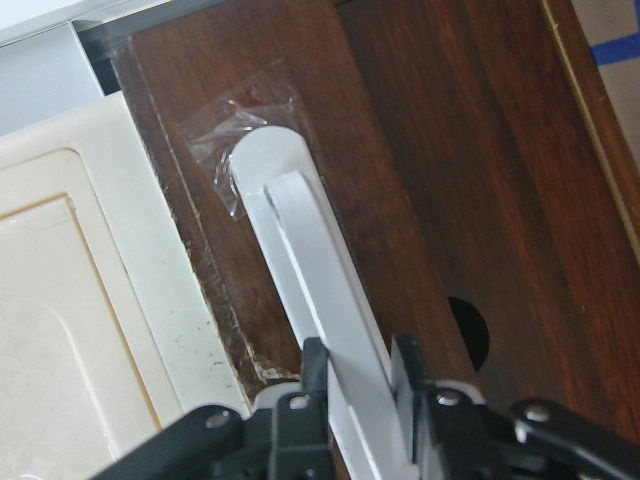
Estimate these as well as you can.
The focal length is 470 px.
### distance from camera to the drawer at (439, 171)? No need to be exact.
Approximately 208 mm.

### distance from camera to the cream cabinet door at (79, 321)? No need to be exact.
Approximately 200 mm.

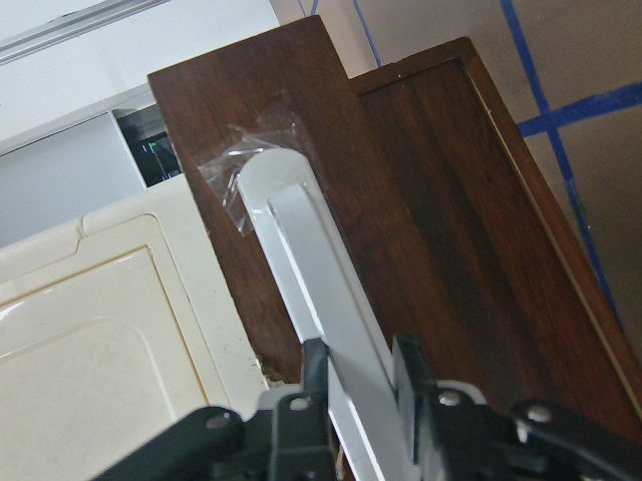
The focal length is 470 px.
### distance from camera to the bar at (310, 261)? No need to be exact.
Approximately 148 mm.

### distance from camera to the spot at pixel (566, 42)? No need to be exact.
Approximately 229 mm.

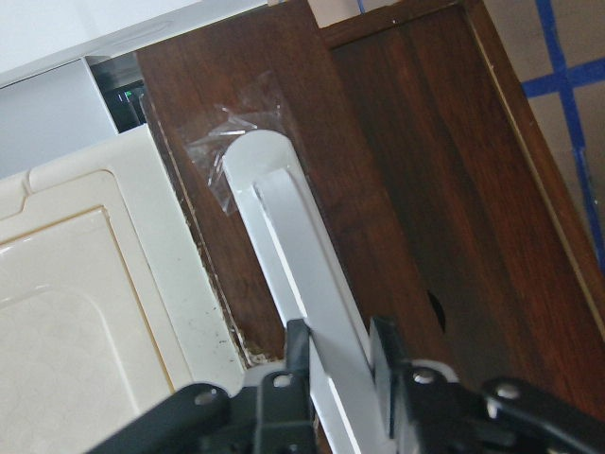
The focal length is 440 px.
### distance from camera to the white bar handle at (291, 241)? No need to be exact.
Approximately 158 mm.

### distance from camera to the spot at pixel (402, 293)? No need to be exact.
Approximately 192 mm.

